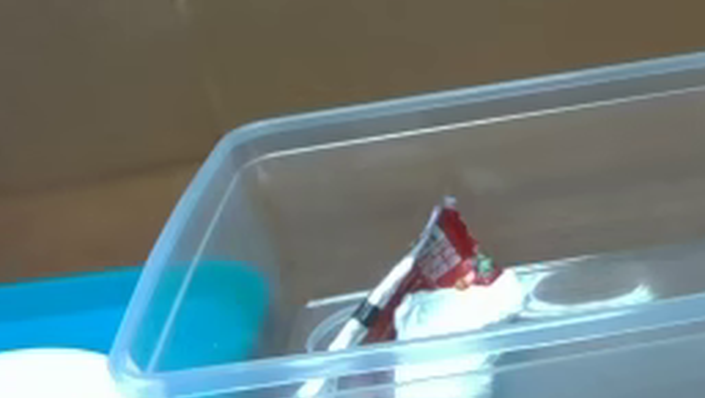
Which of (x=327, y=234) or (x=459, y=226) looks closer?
(x=459, y=226)

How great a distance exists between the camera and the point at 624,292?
41.2cm

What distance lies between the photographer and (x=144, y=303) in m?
0.309

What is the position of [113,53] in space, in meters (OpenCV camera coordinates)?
(-0.154, -0.098, 0.627)

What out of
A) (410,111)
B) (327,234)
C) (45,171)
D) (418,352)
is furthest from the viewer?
(45,171)

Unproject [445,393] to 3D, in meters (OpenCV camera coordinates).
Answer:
(0.029, 0.058, 0.270)

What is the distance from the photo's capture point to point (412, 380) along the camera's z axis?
0.265m

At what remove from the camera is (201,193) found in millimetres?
375

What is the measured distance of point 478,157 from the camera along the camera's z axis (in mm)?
422

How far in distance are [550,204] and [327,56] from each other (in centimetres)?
23.7

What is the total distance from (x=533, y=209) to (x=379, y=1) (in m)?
0.221

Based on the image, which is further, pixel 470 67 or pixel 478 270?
pixel 470 67

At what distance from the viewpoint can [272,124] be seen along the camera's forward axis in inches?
16.59

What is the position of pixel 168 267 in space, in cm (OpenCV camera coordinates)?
(-6.1, 2.3, 33.1)

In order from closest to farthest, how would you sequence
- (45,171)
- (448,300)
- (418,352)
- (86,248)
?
(418,352) < (448,300) < (86,248) < (45,171)

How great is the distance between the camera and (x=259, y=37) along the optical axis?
61.2 centimetres

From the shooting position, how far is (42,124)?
0.659 metres

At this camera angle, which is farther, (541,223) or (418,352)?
(541,223)

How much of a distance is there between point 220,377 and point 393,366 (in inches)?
1.97

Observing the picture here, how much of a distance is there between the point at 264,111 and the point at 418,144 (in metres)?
0.240

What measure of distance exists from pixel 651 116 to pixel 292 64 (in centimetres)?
28.5

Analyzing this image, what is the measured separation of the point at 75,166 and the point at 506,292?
0.394m

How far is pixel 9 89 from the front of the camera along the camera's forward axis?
648 millimetres
